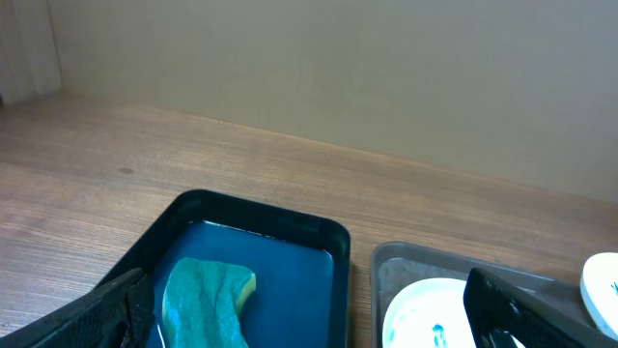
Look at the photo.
Input: Distance of the spot at (505, 43) from the lens? (Unit: mm) Roughly is fine. Digits only.
Output: 507
Input: Relative to the camera, is the spot at (6, 196) farther off than the sponge @ (208, 299)? Yes or no?
Output: yes
Input: From the camera's point of view, is the spot at (264, 238) or the spot at (30, 133) farther away?
Output: spot at (30, 133)
Input: How far does the camera sit from the spot at (580, 141)? (Unit: mm) Roughly is fine. Digits only.
Output: 582
Input: Tell me the distance from the viewpoint to the spot at (416, 217). (Unit: mm) Roughly is fine. Digits only.
Output: 451
Input: I'm wondering how far the spot at (505, 43) is from the sponge @ (208, 299). (Unit: mm) Roughly is fine. Digits only.
Output: 570
